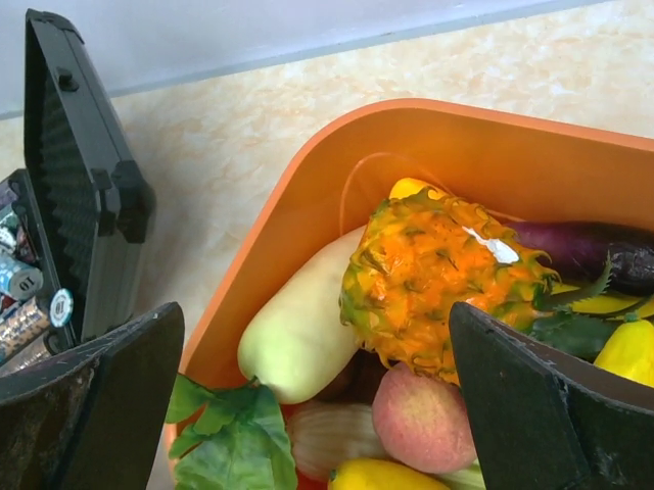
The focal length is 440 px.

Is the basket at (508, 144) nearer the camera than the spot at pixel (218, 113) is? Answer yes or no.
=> yes
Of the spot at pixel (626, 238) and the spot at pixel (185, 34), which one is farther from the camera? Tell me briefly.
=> The spot at pixel (185, 34) is more distant.
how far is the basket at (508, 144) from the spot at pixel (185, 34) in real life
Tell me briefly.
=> Estimated: 49.6 cm.
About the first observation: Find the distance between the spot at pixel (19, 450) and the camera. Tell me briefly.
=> The camera is 6.7 cm from the spot at pixel (19, 450).
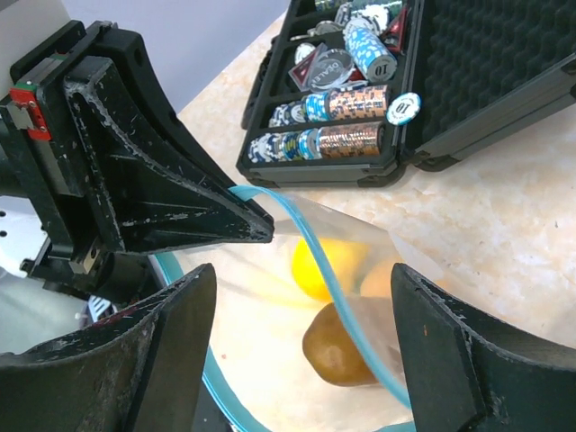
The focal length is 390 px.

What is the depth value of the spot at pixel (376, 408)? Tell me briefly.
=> The depth is 35.4 cm.
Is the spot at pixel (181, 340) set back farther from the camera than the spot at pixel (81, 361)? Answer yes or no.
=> yes
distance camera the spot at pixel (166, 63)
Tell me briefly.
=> I'd say 72.0 cm.
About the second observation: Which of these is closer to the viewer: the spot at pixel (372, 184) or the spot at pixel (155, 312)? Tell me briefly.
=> The spot at pixel (155, 312) sits closer.
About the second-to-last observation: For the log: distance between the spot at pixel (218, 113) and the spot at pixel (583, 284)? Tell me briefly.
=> My estimate is 48.8 cm.
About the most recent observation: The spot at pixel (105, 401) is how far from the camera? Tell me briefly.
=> I'd estimate 7.0 cm.
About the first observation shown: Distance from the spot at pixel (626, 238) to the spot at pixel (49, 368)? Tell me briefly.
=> Just about 29.5 cm.
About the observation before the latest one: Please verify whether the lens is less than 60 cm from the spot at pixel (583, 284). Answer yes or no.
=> yes
